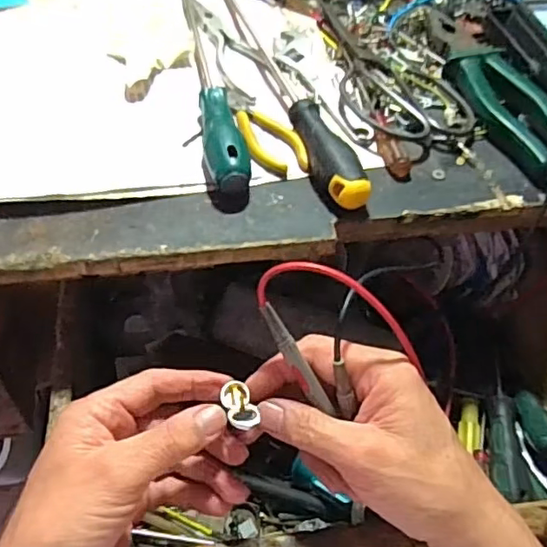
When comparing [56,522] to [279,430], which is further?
[279,430]

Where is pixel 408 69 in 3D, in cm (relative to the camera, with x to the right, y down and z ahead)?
(11.3, -17.0, 47.9)

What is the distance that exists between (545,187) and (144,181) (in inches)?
10.85

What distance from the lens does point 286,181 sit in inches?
15.56

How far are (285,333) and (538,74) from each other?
30.3cm

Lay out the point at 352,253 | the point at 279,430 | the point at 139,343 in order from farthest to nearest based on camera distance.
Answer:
1. the point at 352,253
2. the point at 139,343
3. the point at 279,430

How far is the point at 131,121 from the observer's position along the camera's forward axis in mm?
412

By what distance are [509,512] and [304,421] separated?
0.358 ft

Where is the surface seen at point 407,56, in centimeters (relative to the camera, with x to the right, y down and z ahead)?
(11.7, -19.0, 50.0)

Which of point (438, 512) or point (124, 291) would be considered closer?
point (438, 512)

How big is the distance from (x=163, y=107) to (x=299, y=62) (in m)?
0.12

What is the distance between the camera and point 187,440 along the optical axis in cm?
30.5

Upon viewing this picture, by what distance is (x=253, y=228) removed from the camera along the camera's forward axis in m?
0.37

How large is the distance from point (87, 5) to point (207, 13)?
11.1 cm

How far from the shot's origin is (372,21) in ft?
1.70

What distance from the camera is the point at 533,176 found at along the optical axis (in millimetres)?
414

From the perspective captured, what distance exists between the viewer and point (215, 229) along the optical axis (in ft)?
1.19

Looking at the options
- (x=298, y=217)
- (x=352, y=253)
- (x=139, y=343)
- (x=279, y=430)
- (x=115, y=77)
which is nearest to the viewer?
(x=279, y=430)

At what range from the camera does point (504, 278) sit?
0.51 m

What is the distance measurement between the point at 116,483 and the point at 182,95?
0.29 metres

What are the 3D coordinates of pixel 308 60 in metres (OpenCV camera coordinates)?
(0.029, -0.179, 0.474)

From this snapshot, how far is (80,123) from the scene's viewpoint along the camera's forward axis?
40.4 cm

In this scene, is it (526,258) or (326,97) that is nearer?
(326,97)
